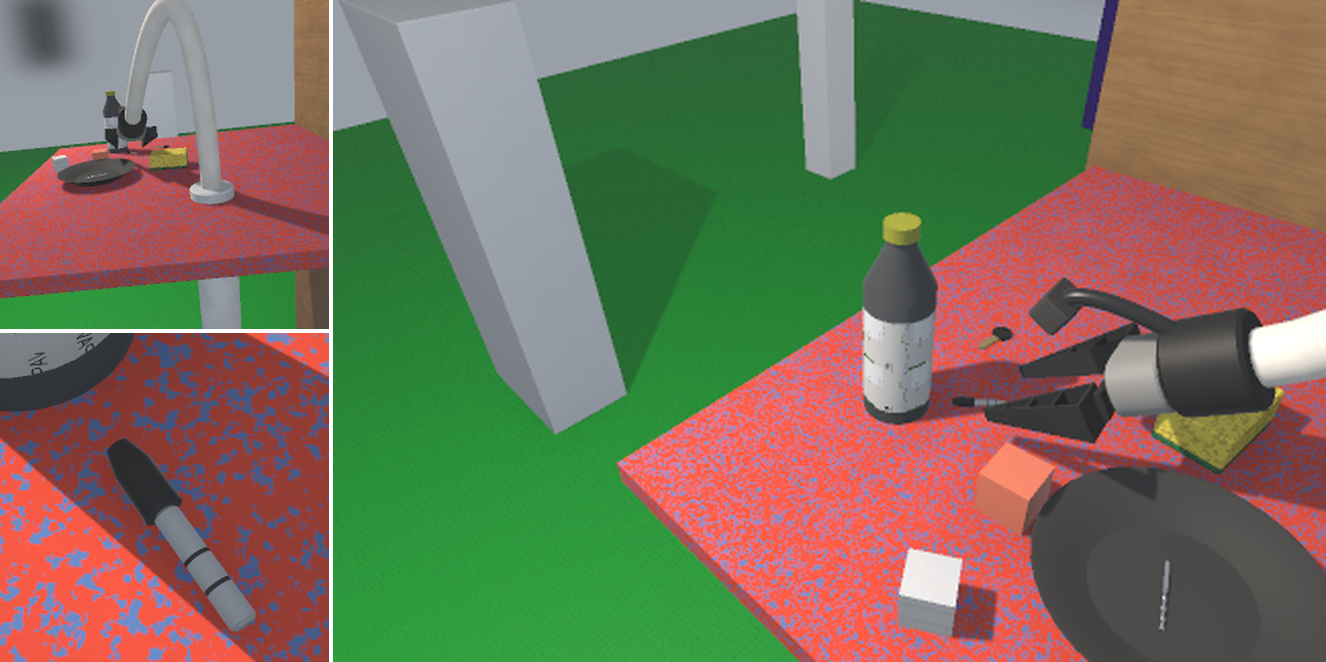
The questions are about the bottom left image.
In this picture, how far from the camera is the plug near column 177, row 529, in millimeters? 130 millimeters
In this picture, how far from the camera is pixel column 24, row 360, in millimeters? 134 millimeters
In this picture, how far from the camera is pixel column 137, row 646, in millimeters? 127 millimeters
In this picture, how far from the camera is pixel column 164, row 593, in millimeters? 132 millimeters
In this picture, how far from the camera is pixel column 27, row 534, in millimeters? 138 millimeters
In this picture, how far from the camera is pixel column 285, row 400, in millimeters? 153 millimeters
